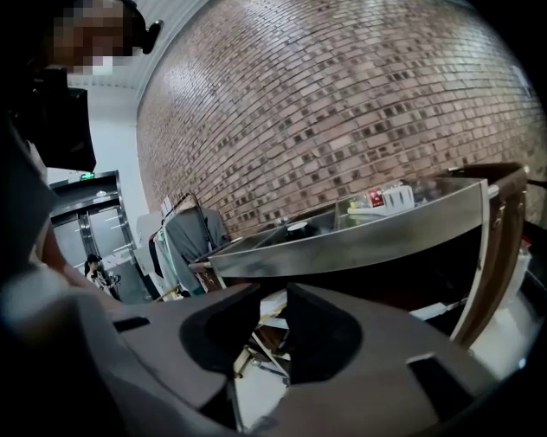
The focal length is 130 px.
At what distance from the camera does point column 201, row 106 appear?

about 87.5 centimetres

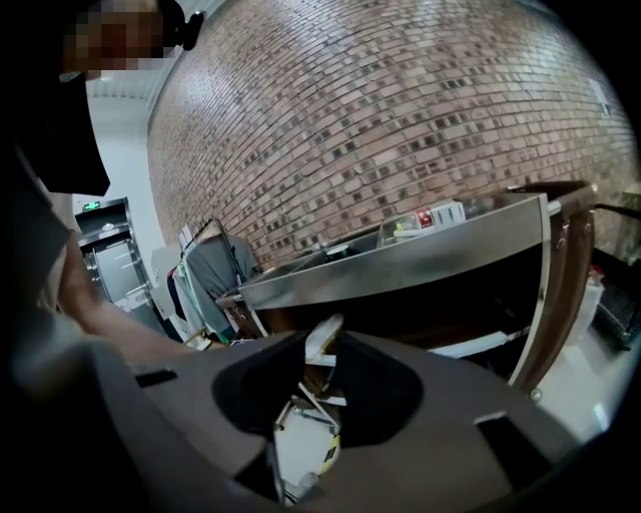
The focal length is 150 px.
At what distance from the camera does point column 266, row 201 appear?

about 87.6 centimetres

